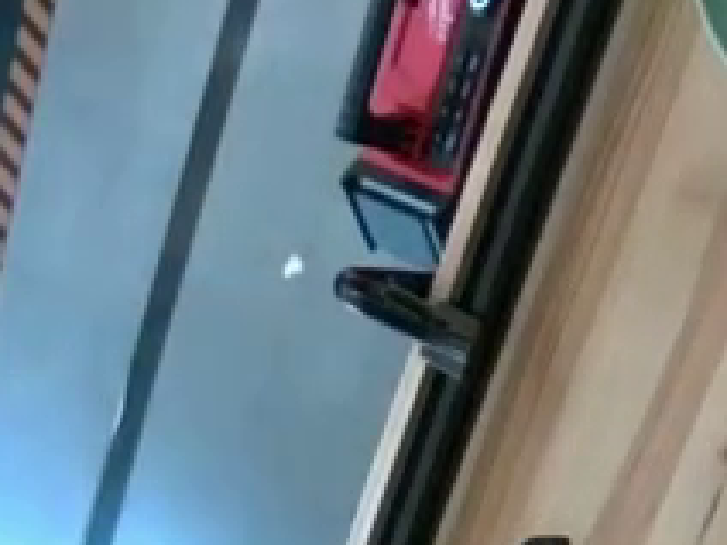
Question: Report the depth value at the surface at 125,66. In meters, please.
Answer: 2.237 meters.

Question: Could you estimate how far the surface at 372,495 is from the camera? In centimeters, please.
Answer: 49.9 centimeters.

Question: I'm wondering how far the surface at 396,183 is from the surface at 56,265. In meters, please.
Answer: 1.390 meters.

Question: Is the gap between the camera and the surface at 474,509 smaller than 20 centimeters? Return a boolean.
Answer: False

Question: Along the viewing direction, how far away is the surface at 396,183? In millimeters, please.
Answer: 1131 millimeters.

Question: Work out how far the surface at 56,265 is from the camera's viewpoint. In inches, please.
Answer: 93.6 inches.

